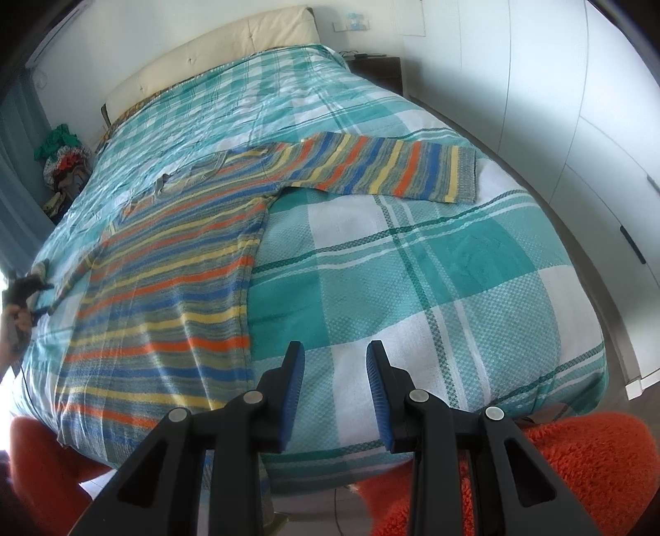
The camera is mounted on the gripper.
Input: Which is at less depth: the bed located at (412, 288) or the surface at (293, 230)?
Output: The bed located at (412, 288).
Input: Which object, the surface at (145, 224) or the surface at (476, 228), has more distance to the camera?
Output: The surface at (145, 224).
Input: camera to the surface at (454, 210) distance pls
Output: 8.9 inches.
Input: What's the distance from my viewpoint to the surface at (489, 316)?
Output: 5.7 inches.
